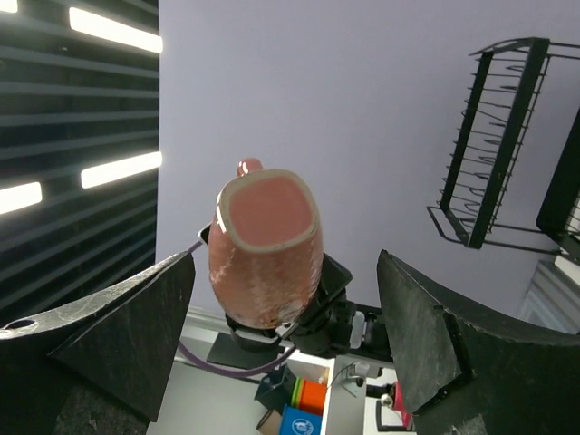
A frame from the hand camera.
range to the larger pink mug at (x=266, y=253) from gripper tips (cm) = 0.8
